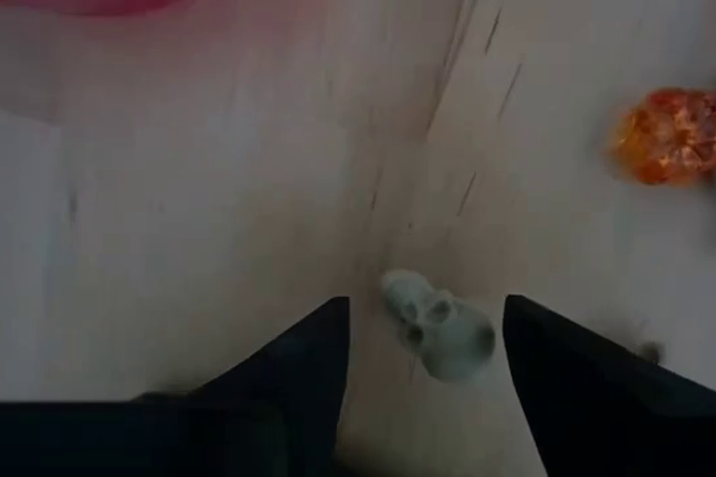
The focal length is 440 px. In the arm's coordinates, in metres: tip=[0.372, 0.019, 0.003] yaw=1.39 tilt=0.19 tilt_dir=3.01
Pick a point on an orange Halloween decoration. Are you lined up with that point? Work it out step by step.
Orange Halloween decoration: at (675, 127)
Where the gripper would land: (423, 306)
Gap right in the image ≈ 0.058 m
Gap up in the image ≈ 0.046 m
Image right, in the arm's axes = (cos(yaw), sin(yaw)) = (cos(1.39), sin(1.39)) = (0.180, 0.984)
Image up, in the arm's axes = (-sin(yaw), cos(yaw)) = (-0.984, 0.180)
Move = gap right · image right + gap up · image up = 0.058 · (0.180, 0.984) + 0.046 · (-0.984, 0.180) = (-0.035, 0.065) m
Target = tip + move = (0.372, 0.019) + (-0.035, 0.065) = (0.337, 0.084) m
Distance to move = √((-0.035)² + 0.065²) = 0.074 m
Lined up (within 0.02 m)? 0.074 ≥ 0.02, so no
